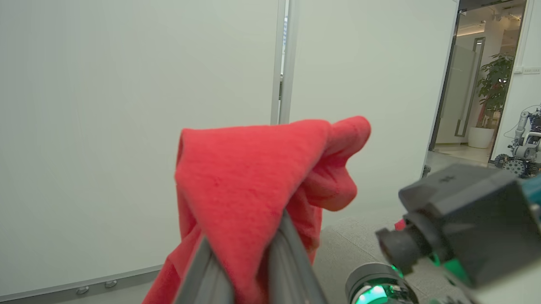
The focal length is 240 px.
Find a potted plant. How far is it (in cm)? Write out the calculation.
Pixel: (494, 91)
Opposite edges: (478, 147), (499, 53)
Apparent span = √((499 − 478)² + (147 − 53)²) = 96 px
True span ≈ 154.7 cm
Depth = focal length × true span ÷ apparent span = 240 × 154.7 ÷ 96 = 386.8 cm
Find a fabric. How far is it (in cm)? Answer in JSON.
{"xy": [253, 183], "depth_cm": 7.9}
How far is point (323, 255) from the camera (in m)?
0.642
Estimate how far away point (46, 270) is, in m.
0.685
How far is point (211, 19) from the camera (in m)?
0.711
